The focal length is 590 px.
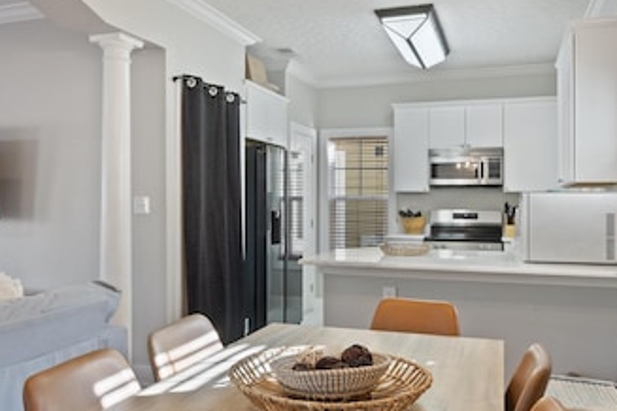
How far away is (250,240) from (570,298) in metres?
2.55

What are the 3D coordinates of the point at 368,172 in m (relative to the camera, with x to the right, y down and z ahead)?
(0.66, -0.35, 6.43)

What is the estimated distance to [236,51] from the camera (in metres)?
4.85

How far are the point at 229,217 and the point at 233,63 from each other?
1.26 meters

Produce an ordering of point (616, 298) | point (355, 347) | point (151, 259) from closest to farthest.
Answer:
1. point (355, 347)
2. point (616, 298)
3. point (151, 259)

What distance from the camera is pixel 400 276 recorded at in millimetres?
3494

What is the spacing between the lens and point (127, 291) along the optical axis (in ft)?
12.3

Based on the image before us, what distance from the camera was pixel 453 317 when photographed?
7.96ft

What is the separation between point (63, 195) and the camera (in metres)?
4.25

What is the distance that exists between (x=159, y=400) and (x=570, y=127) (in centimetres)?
282

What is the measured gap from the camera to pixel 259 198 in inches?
199

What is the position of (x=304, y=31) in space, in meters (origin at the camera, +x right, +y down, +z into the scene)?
(-0.03, -1.37, 4.74)

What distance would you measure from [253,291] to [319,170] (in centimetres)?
202

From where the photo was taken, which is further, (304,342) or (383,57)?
(383,57)

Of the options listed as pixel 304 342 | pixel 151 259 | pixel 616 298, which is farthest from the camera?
pixel 151 259

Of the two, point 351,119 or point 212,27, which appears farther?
point 351,119

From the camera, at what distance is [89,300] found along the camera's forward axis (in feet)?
8.46

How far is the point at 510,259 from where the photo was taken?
3.68 meters

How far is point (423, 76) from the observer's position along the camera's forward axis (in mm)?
6188

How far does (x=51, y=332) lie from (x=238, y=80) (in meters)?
2.99

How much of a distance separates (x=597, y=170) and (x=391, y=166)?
10.0 feet

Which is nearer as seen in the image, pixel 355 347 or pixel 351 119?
pixel 355 347

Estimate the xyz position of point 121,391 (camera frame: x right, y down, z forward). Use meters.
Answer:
(-0.50, 0.49, 1.54)
